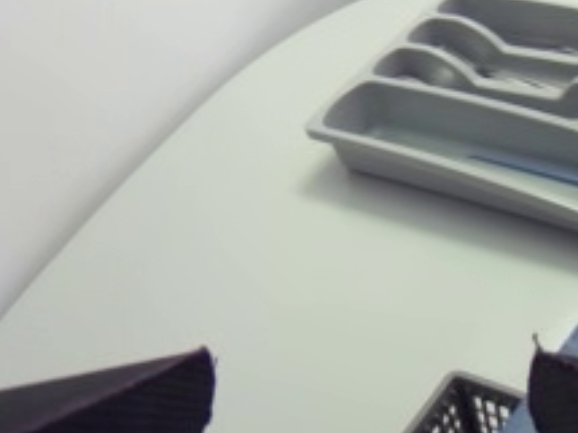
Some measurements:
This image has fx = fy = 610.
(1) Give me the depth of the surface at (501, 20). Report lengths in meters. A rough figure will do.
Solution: roughly 0.64 meters
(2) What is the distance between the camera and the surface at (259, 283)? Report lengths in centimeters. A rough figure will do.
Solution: roughly 52 centimeters
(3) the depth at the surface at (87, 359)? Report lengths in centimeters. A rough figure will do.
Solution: roughly 53 centimeters
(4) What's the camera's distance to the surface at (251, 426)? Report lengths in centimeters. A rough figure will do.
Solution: roughly 42 centimeters
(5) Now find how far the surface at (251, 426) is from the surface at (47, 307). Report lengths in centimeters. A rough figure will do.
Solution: roughly 30 centimeters
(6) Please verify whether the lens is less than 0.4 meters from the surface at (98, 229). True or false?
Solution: false
